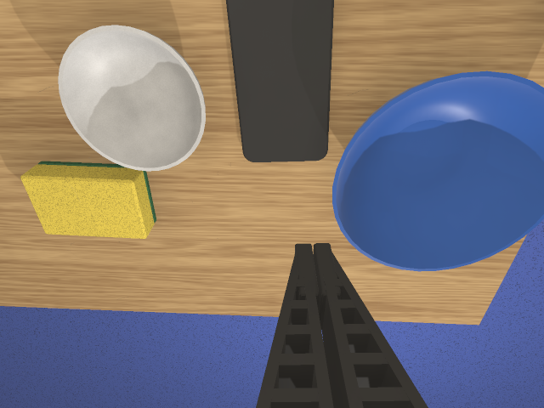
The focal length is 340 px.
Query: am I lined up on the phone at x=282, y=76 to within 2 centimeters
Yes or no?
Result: No
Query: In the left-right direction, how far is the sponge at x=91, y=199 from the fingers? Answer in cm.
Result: 17.9 centimeters left
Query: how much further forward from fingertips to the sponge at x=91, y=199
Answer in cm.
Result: ~14.9 centimeters
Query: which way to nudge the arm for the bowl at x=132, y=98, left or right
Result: Left
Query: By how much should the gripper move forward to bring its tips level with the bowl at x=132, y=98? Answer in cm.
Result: ~17.5 centimeters
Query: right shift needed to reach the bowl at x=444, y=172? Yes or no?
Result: Yes
